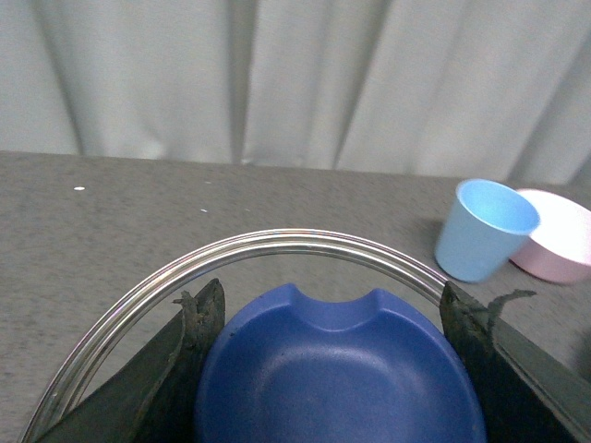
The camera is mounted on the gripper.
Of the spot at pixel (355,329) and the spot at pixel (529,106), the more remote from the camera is the spot at pixel (529,106).
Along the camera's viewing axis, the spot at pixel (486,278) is 14.7 inches out.
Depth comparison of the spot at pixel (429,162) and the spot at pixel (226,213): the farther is the spot at pixel (429,162).
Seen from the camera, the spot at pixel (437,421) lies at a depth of 3.0 inches.
